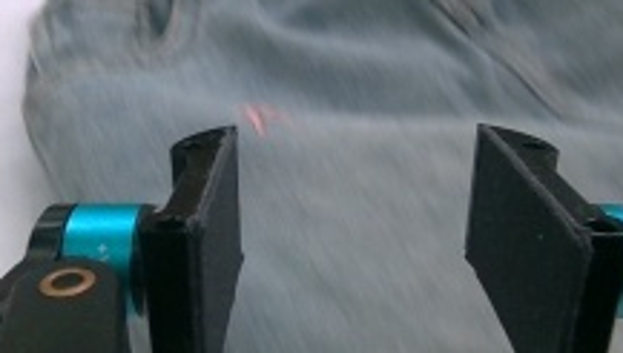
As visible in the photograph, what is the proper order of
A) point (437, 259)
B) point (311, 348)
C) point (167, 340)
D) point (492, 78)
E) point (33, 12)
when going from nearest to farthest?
point (167, 340)
point (311, 348)
point (437, 259)
point (492, 78)
point (33, 12)

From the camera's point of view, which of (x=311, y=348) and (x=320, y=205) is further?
(x=320, y=205)

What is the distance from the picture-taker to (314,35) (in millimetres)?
246

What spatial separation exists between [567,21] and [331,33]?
0.098 meters

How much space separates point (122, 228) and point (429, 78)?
0.180 m

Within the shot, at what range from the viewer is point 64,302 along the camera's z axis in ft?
0.215

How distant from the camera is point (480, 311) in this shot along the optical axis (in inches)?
7.23

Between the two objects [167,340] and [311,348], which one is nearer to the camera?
[167,340]

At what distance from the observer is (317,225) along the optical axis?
19.3 cm

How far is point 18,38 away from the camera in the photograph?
0.271 meters

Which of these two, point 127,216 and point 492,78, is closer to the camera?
point 127,216

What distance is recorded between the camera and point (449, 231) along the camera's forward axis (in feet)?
0.652

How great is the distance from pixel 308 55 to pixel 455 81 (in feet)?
0.188

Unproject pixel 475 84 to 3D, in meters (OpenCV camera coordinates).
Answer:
(0.063, -0.035, 0.241)

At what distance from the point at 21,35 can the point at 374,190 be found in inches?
6.95

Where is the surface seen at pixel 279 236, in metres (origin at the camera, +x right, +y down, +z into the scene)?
(-0.010, 0.018, 0.188)

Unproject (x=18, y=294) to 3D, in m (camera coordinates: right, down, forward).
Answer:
(-0.032, 0.013, 0.067)

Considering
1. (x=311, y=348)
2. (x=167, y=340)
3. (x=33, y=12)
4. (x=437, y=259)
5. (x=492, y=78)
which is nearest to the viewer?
(x=167, y=340)

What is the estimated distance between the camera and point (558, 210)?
0.082 metres

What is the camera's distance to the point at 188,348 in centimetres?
7.8

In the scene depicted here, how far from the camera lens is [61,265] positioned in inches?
2.84

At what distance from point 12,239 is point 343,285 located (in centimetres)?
10.4
